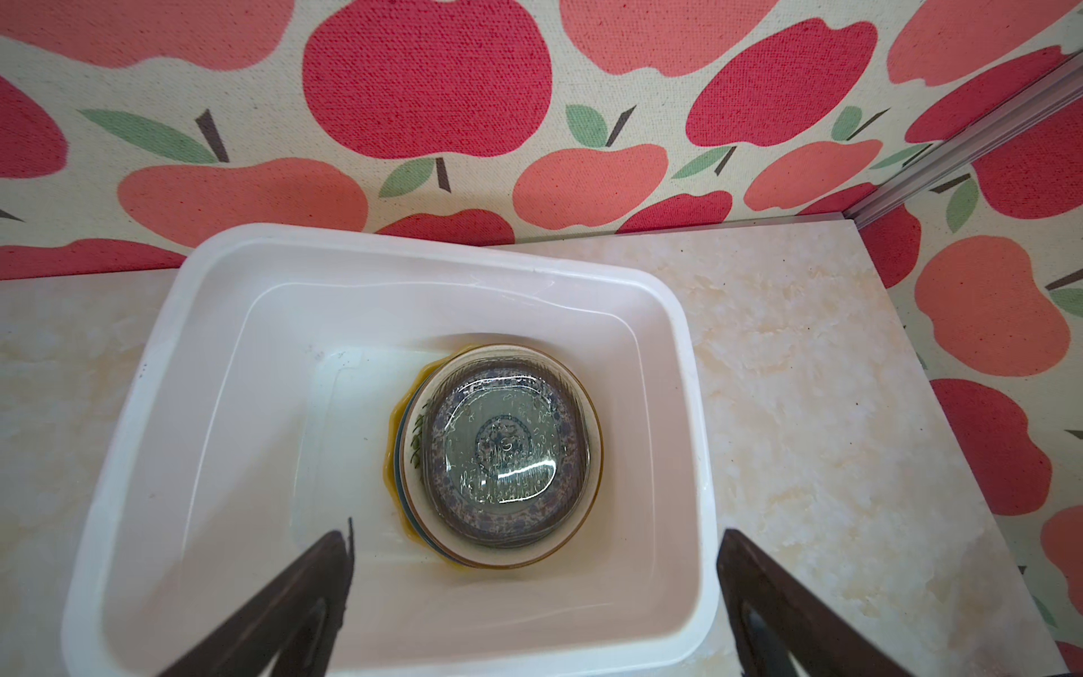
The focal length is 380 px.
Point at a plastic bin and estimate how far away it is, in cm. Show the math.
Pixel: (175, 410)
Edge pixels: (108, 450), (707, 450)
Apparent size = 707 − 108 = 599 px
True size ≈ 33.3 cm
Distance from the camera = focal length × true size / apparent size = 380 × 33.3 / 599 = 21.1 cm
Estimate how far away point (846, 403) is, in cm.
51.0
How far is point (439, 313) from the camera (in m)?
0.329
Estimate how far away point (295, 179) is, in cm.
33.3
